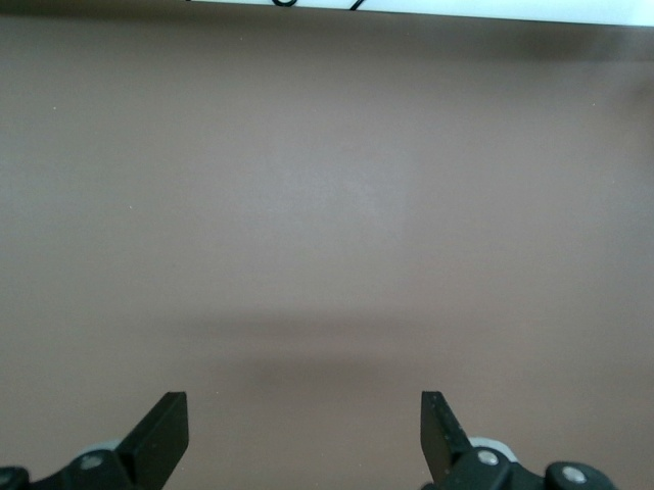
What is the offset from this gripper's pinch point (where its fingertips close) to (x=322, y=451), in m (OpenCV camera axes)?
(-0.001, 0.224, 0.394)

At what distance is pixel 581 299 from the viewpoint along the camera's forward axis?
22.36 inches

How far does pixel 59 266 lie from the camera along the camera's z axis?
0.54 metres

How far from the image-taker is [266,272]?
55.3 centimetres

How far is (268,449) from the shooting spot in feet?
1.82

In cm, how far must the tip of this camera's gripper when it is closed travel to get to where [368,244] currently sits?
40.4

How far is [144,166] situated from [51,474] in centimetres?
44.7

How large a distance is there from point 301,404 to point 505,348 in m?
0.30

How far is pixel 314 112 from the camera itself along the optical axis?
21.72 inches

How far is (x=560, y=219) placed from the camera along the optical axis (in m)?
0.56

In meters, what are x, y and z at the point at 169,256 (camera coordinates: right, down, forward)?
(-0.224, 0.010, 0.549)

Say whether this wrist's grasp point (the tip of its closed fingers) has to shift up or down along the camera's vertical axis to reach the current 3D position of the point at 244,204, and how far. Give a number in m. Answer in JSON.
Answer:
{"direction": "up", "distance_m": 0.125}

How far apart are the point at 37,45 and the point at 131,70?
0.13 meters

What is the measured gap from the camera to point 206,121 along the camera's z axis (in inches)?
21.52

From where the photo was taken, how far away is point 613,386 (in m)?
0.57

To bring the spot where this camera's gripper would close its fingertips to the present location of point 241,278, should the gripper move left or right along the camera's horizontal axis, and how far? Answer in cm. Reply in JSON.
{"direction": "left", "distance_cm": 11.3}

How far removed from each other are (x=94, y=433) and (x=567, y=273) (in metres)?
0.71

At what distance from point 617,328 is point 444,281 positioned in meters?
0.27

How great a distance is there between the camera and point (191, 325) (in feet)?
1.81

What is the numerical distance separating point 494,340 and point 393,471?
0.772ft

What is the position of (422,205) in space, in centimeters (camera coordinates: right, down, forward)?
(13.0, -6.2, 55.8)

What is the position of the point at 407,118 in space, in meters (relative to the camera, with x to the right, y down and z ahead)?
(0.108, -0.184, 0.556)
